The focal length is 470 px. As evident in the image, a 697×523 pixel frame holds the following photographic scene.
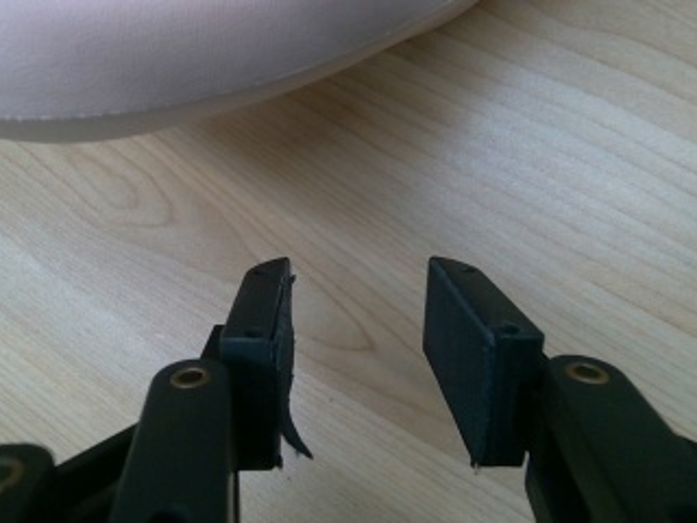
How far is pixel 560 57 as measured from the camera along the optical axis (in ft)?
0.52

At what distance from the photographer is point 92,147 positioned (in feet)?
0.51

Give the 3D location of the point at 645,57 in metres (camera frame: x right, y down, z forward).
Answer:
(0.095, -0.065, 0.157)

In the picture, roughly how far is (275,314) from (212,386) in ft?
0.06

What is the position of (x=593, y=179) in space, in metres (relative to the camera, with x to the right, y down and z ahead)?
(0.076, -0.026, 0.153)

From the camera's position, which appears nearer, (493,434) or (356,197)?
(493,434)

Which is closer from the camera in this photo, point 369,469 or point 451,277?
point 451,277

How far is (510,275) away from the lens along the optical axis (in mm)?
149

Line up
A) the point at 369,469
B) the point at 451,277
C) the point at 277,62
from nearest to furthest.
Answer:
the point at 277,62
the point at 451,277
the point at 369,469

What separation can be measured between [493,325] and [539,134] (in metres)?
0.10

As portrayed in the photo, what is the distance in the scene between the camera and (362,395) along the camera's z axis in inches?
5.72

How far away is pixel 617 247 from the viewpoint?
0.493 ft

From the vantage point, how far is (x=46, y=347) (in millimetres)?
147

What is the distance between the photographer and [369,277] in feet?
0.49

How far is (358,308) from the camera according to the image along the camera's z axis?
14.8 cm

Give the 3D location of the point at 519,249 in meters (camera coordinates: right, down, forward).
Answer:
(0.053, -0.004, 0.150)

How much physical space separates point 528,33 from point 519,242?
0.227ft

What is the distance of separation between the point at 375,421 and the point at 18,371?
0.12 metres

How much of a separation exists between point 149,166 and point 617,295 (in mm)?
154

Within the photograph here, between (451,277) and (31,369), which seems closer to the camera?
(451,277)

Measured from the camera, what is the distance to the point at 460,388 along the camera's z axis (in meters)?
0.09

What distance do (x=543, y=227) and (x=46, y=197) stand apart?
163 millimetres

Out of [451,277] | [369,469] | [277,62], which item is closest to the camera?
[277,62]
